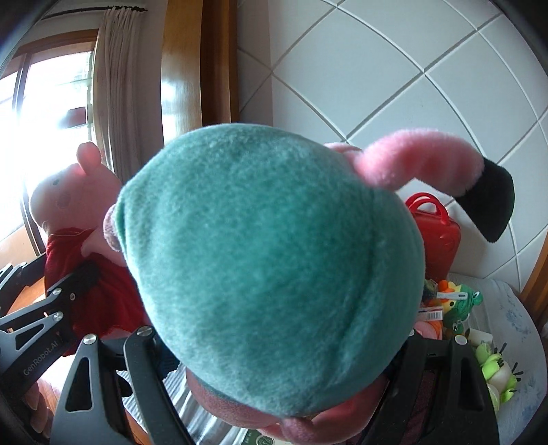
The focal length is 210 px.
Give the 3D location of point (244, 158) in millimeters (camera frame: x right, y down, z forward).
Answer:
(-8, -20, 54)

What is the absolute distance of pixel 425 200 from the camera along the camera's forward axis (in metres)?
0.516

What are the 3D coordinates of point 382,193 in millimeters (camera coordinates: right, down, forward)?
(32, -12, 56)

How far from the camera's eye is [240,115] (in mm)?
814

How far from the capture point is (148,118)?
3.717ft

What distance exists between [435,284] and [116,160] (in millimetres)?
1731

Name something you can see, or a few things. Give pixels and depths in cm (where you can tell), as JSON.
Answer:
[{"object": "teal outfit", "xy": [274, 267], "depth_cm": 4.9}, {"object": "pale cloth-covered table", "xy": [513, 318]}, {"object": "red case", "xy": [441, 239], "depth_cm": 49.1}]

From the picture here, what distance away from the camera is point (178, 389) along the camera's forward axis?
0.330 metres

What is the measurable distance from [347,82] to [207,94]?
0.558 metres

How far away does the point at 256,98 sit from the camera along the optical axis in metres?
0.749

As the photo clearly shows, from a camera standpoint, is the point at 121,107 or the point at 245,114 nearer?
the point at 245,114

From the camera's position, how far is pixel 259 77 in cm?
70.0

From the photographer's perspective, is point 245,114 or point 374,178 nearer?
point 374,178

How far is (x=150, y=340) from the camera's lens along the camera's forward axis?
0.069 m

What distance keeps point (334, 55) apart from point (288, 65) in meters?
0.185

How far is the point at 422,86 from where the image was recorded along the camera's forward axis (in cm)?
44.1

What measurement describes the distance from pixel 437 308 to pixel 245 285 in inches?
19.39

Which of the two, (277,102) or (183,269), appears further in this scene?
(277,102)
